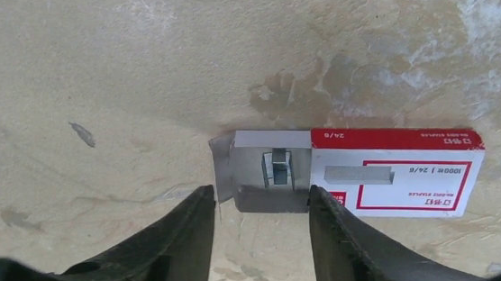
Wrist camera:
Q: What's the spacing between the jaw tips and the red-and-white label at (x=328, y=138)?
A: 4.2 cm
